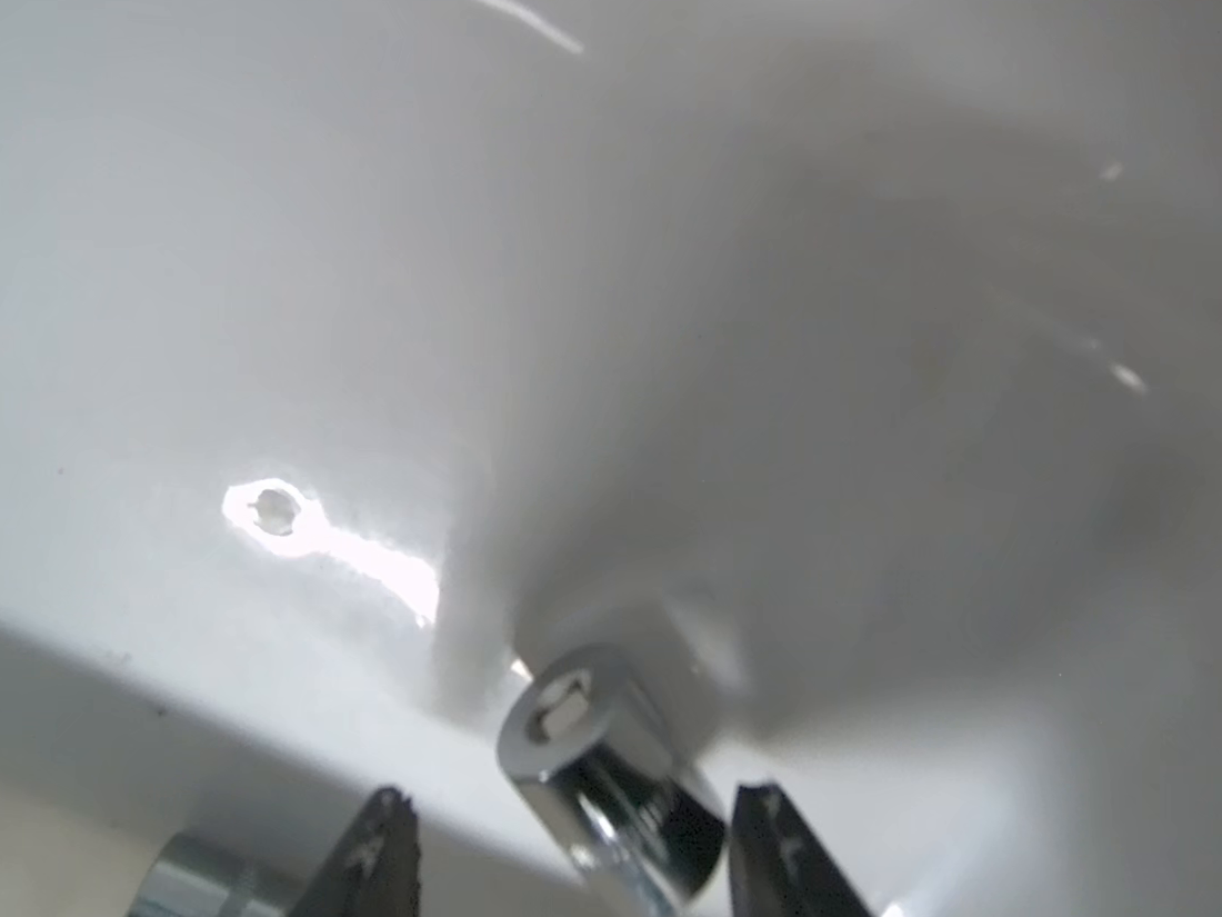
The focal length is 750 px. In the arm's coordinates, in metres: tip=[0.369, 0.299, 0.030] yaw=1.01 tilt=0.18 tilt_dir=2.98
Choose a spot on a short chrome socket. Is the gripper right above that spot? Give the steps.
Short chrome socket: pixel (609, 790)
Spot straight below the gripper: (552, 825)
Gap right in the picture ≈ 0.007 m
Gap up in the picture ≈ 0.006 m
Picture right, in the arm's axes = (cos(yaw), sin(yaw)) = (cos(1.01), sin(1.01)) = (0.532, 0.847)
Picture up, in the arm's axes = (-sin(yaw), cos(yaw)) = (-0.847, 0.532)
Move = gap right × picture right + gap up × picture up = 0.007 × (0.532, 0.847) + 0.006 × (-0.847, 0.532) = (-0.001, 0.009) m
New position = tip + move = (0.369, 0.299) + (-0.001, 0.009) = (0.368, 0.308) m
Length of the move = √((-0.001)² + 0.009²) = 0.009 m
Lined up (within 0.02 m)? 0.009 < 0.02, so yes
